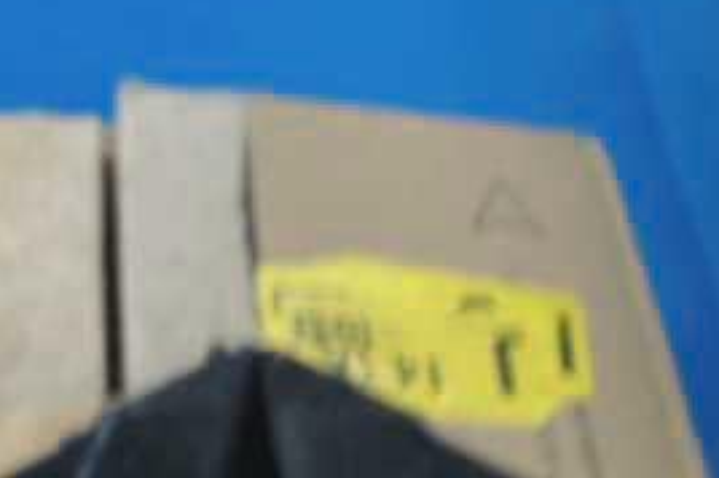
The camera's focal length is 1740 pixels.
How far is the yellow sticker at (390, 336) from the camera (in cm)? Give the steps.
Real size ≈ 6.0 cm
Edge pixels: (262, 316), (590, 369)
Size in pixels = √((590 - 262)² + (369 - 316)²) = 332 px
Depth = focal length × real size / size in pixels = 1740 × 6.0 / 332 = 31.4 cm
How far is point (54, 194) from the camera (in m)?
0.322
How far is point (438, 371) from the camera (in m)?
0.304
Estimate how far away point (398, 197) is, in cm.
33.0
